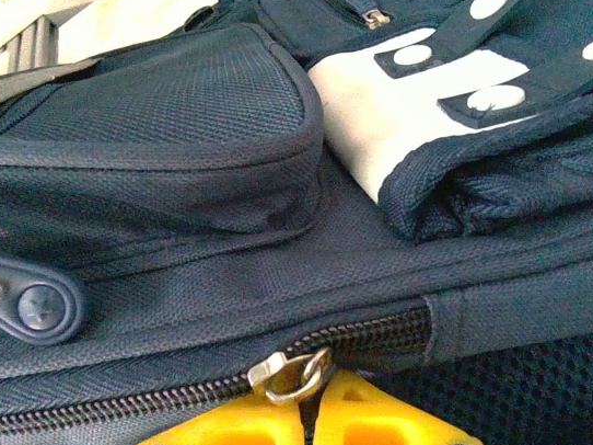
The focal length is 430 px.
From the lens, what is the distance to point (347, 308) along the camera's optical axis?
0.275 ft

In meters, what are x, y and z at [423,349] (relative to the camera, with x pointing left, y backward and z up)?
(-0.027, -0.090, -0.027)

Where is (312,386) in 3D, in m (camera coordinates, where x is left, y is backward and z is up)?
(-0.003, -0.076, -0.029)

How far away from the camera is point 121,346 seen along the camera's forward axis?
0.246ft

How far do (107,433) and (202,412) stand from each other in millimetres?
18

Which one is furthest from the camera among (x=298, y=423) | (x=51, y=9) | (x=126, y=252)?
(x=51, y=9)

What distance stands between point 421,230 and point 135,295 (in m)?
0.06

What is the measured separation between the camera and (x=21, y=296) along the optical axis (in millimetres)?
75

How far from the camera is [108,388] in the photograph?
0.07 metres

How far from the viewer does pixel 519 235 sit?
94mm

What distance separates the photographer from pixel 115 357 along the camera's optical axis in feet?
0.25

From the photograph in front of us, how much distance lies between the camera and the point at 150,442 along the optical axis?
0.06m

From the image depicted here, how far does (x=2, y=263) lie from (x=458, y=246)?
0.291 ft

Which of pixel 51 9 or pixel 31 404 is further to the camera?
pixel 51 9

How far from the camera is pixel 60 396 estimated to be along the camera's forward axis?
0.246 feet

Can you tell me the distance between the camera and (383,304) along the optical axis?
8.6cm

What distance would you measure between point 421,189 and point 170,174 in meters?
0.05

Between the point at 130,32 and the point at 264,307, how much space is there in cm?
47.5

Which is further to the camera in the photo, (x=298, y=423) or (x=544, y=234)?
(x=544, y=234)

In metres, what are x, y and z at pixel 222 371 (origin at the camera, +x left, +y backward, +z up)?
(0.013, -0.076, -0.026)

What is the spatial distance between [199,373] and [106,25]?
53.1cm

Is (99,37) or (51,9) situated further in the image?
(51,9)

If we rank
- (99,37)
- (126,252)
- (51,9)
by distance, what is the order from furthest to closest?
1. (51,9)
2. (99,37)
3. (126,252)
